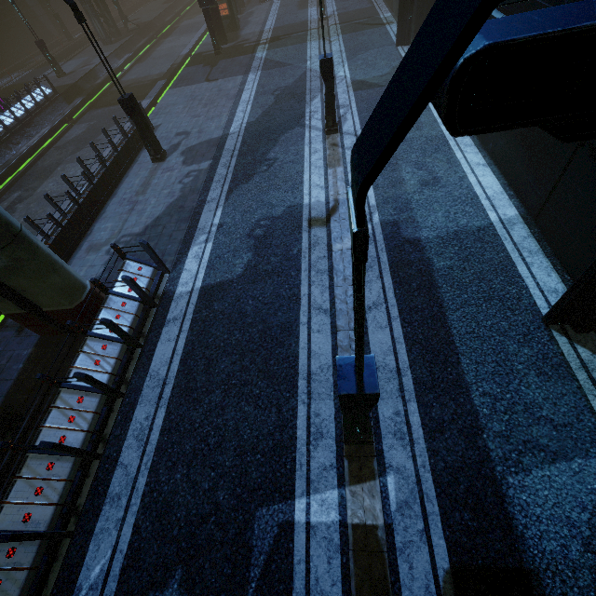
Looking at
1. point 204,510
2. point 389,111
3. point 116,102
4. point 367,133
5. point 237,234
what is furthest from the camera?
point 116,102

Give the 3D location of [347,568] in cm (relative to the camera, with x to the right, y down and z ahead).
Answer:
(73, 396, 436)

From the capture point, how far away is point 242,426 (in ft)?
19.0

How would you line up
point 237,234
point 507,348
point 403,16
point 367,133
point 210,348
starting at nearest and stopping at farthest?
point 367,133, point 507,348, point 210,348, point 237,234, point 403,16

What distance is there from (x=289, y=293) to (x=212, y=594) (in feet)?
18.3

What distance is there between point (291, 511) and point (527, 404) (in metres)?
4.44

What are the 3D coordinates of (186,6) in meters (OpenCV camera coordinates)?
(-15.33, -40.10, 41.06)

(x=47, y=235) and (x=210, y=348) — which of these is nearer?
(x=210, y=348)

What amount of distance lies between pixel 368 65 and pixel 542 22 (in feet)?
54.6

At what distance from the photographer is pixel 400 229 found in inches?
323

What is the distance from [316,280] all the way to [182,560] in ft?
19.4

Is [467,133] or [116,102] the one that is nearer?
[467,133]

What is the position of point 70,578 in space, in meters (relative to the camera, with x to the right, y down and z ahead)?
(-3.69, 4.55, 4.83)

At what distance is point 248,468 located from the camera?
534cm

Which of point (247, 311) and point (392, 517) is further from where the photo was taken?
point (247, 311)

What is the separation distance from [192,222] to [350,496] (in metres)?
8.95

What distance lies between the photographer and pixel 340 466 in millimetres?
5145

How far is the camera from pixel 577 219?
6.11 meters

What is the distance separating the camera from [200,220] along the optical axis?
10016mm

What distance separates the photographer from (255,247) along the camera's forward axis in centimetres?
877

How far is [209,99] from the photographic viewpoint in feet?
54.4

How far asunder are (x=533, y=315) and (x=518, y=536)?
3966 mm

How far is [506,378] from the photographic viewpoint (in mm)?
5504
